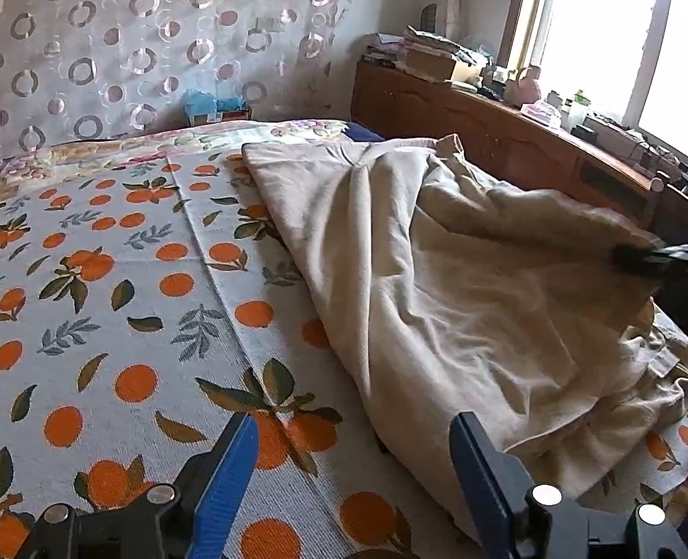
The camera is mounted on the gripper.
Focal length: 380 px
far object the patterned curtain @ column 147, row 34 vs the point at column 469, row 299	The patterned curtain @ column 147, row 34
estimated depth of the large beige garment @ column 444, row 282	8.7 in
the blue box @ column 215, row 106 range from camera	63.7 in
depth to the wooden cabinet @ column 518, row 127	48.6 in
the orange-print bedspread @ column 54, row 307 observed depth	6.5 in
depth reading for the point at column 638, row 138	43.1 in
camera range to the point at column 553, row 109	47.5 in
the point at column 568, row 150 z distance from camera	42.9 in
